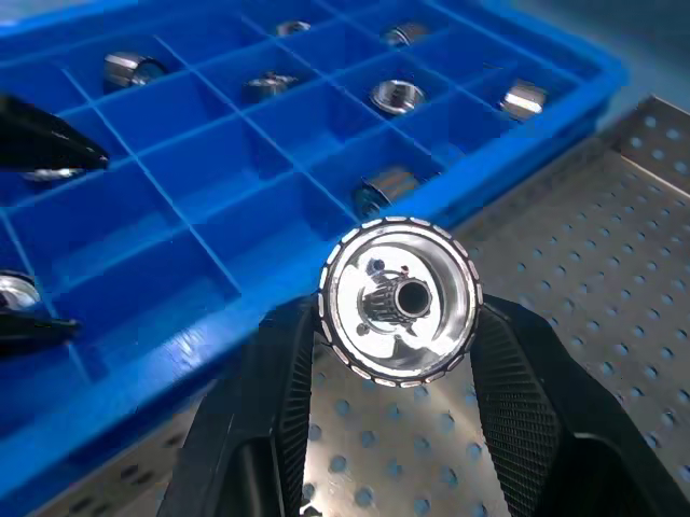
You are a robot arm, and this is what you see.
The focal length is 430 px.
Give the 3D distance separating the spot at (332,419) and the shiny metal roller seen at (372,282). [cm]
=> 10.5 cm
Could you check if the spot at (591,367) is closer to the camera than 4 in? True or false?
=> false
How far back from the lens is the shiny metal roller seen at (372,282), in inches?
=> 3.8 in
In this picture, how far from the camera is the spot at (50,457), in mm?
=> 113 mm
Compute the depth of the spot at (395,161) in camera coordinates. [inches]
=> 9.5 in
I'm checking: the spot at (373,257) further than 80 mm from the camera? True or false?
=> true
